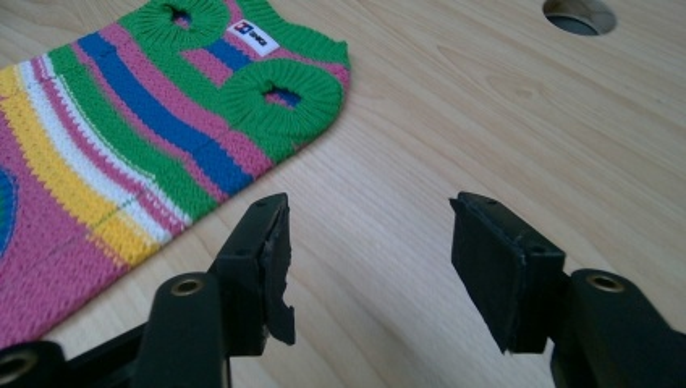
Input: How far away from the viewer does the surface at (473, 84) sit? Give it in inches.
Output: Estimated at 8.2 inches.
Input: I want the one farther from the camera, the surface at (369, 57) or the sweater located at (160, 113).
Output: The surface at (369, 57) is further.
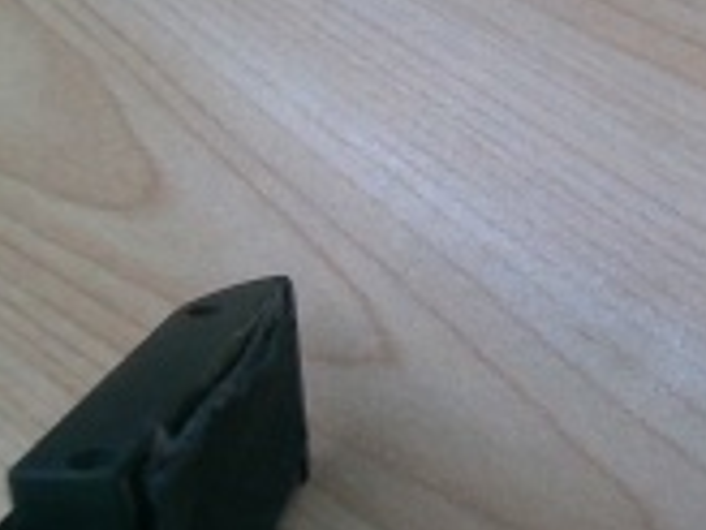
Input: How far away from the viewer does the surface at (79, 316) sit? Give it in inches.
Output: Estimated at 5.0 inches.
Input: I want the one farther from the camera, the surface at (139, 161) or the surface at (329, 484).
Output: The surface at (139, 161) is further.
